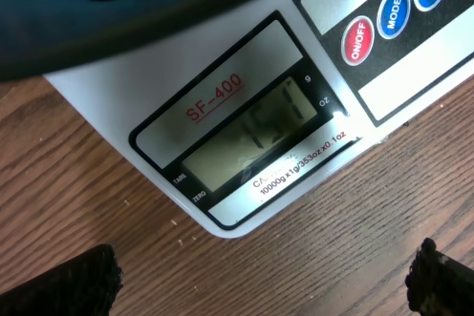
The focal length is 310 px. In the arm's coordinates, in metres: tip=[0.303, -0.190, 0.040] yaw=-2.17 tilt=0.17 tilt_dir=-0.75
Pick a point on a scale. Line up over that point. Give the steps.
Scale: at (245, 105)
Going straight down, the gripper lands at: (266, 212)
Error right in the picture ≈ -0.008 m
Error up in the picture ≈ 0.044 m
Picture right, in the arm's axes = (cos(yaw), sin(yaw)) = (cos(-2.17), sin(-2.17)) = (-0.564, -0.826)
Picture up, in the arm's axes = (-sin(yaw), cos(yaw)) = (0.826, -0.564)
Move = error right * picture right + error up * picture up = -0.008 * (-0.564, -0.826) + 0.044 * (0.826, -0.564) = (0.041, -0.018) m
Goal = tip + move = (0.303, -0.190) + (0.041, -0.018) = (0.344, -0.208) m
Length of the move = sqrt(0.041^2 + (-0.018)^2) = 0.045 m
Lined up already (within 0.02 m)? 0.045 >= 0.02, so no
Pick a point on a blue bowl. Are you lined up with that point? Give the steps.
Blue bowl: at (32, 34)
Going straight down, the gripper lands at: (266, 212)
Error right in the picture ≈ -0.075 m
Error up in the picture ≈ 0.067 m
Picture right, in the arm's axes = (cos(yaw), sin(yaw)) = (cos(-2.17), sin(-2.17)) = (-0.564, -0.826)
Picture up, in the arm's axes = (-sin(yaw), cos(yaw)) = (0.826, -0.564)
Move = error right * picture right + error up * picture up = -0.075 * (-0.564, -0.826) + 0.067 * (0.826, -0.564) = (0.098, 0.024) m
Goal = tip + move = (0.303, -0.190) + (0.098, 0.024) = (0.401, -0.166) m
Length of the move = sqrt(0.098^2 + 0.024^2) = 0.101 m
Lined up (within 0.02 m)? 0.101 >= 0.02, so no
